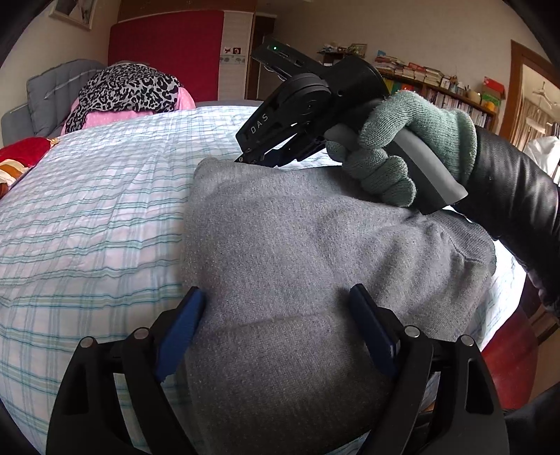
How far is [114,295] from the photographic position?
0.389ft

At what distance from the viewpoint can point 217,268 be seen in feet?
0.369

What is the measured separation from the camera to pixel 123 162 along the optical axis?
0.310 meters

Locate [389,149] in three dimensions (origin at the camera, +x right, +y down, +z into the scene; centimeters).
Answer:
(8.5, -6.2, 13.9)

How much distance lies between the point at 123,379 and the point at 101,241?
0.147 metres

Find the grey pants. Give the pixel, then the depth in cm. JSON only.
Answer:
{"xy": [298, 251], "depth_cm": 11.9}

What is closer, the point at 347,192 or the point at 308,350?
the point at 308,350

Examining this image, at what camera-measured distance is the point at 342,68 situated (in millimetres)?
116

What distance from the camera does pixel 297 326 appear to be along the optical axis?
0.088m

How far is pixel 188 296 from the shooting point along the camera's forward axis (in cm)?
9.6

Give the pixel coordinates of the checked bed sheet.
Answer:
(88, 216)

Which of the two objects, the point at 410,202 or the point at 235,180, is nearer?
the point at 410,202

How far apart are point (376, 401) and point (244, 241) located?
0.107m

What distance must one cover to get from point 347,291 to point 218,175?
0.144m

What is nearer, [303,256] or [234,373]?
[234,373]

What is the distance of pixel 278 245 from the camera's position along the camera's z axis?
12.0 centimetres

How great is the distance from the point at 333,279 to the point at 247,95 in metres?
4.357

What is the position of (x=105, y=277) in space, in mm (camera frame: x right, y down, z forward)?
(-140, 37, 132)

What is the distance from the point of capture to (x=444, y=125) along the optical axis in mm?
112
